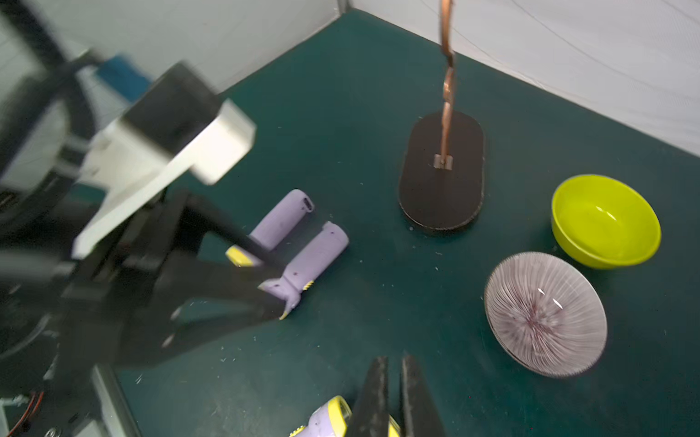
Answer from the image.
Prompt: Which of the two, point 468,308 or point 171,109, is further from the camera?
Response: point 468,308

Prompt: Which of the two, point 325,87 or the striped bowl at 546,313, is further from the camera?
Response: point 325,87

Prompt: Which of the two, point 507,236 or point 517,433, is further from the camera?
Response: point 507,236

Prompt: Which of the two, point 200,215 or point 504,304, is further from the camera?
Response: point 504,304

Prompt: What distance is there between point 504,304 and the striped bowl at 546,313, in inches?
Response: approximately 2 inches

